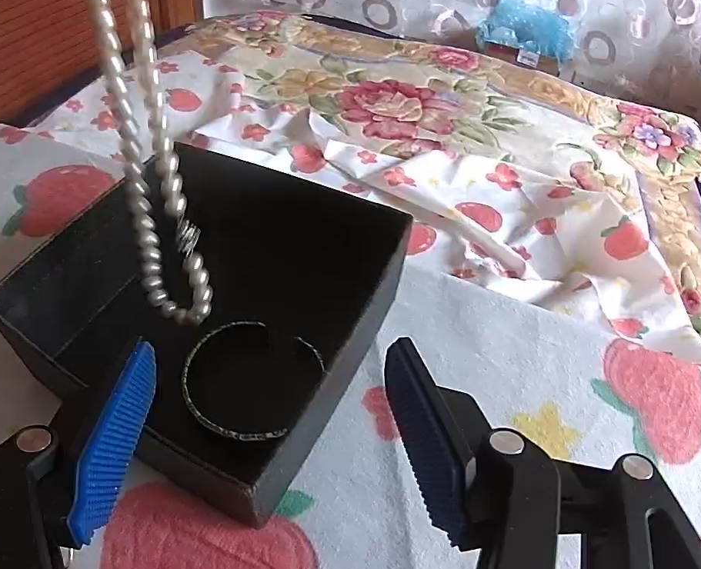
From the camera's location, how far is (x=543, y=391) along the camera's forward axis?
0.680ft

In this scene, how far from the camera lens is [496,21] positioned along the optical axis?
161.8cm

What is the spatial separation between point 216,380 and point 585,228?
2.069ft

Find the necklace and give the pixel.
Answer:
[120, 21]

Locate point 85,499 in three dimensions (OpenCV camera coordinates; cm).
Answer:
(-4.1, 3.7, 6.4)

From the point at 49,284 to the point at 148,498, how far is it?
9.8 centimetres

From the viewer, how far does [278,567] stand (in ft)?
0.486

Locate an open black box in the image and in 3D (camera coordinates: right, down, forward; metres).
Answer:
[381,281], at (0.011, -0.001, 0.168)

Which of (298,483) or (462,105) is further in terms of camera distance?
(462,105)

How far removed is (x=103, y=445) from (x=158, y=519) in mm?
103

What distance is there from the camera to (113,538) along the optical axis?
0.473 ft

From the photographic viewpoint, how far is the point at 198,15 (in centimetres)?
196.0

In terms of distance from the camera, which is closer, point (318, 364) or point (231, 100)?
point (318, 364)

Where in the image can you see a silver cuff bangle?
(253,388)

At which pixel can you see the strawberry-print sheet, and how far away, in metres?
(543, 367), 0.217 metres

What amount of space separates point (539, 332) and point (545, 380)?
1.13 inches

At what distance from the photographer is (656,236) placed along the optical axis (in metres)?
0.744

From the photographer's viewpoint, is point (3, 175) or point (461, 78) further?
point (461, 78)

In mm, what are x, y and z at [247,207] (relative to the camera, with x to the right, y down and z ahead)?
(-49, -37, 220)

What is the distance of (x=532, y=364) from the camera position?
217 millimetres

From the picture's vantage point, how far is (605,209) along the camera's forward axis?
2.159 ft
